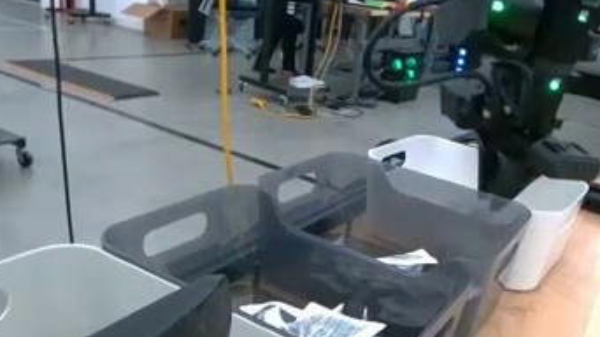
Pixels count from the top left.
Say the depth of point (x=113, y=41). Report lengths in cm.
~474 cm

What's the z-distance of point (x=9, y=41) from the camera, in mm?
~4304 mm

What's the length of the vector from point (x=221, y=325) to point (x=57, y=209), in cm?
~214 cm

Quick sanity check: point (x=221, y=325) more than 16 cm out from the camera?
nope

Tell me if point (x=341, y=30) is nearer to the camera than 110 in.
nope

